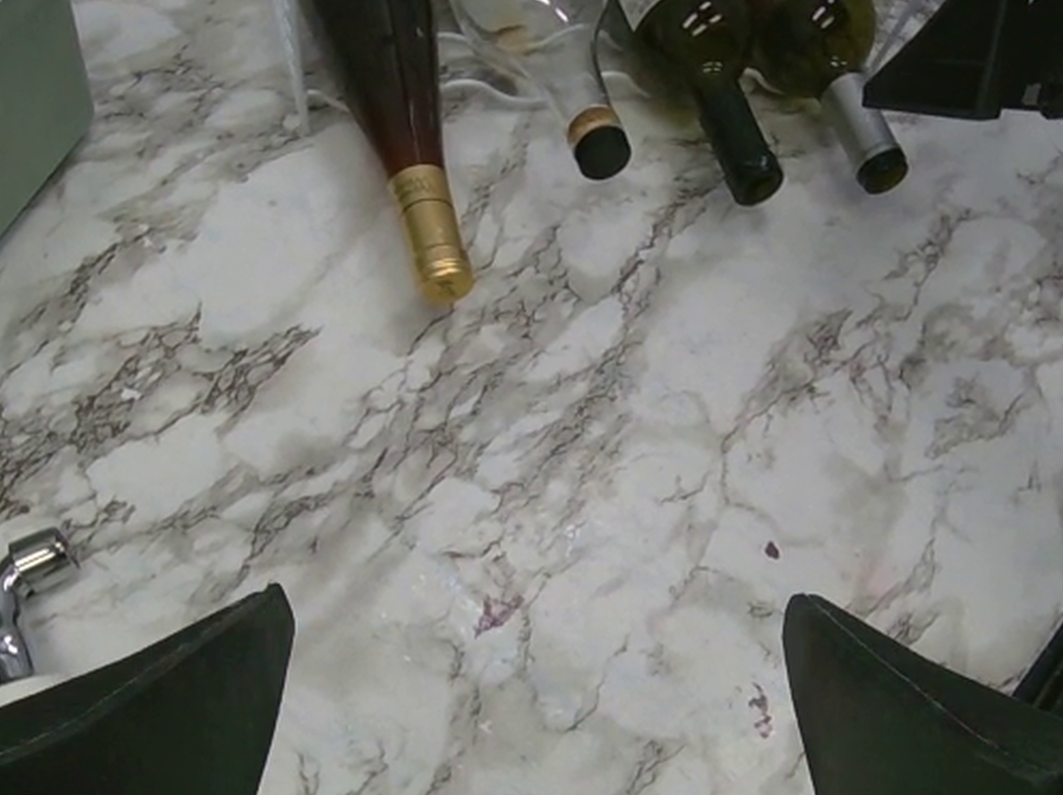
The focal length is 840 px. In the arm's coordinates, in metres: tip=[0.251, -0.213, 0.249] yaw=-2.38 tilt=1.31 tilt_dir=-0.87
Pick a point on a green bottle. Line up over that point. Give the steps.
Green bottle: at (691, 28)
Spot straight below the gripper: (444, 776)
Error right in the picture: about 0.110 m
Error up in the picture: about 0.399 m
Picture right, in the arm's axes = (cos(yaw), sin(yaw)) = (cos(-2.38), sin(-2.38)) = (-0.724, -0.690)
Picture up, in the arm's axes = (-sin(yaw), cos(yaw)) = (0.690, -0.724)
Move = error right * picture right + error up * picture up = 0.110 * (-0.724, -0.690) + 0.399 * (0.690, -0.724) = (0.196, -0.365) m
Goal = tip + move = (0.251, -0.213) + (0.196, -0.365) = (0.447, -0.578) m
Length of the move = sqrt(0.196^2 + (-0.365)^2) = 0.414 m
Lined up already (within 0.02 m)? 0.414 >= 0.02, so no
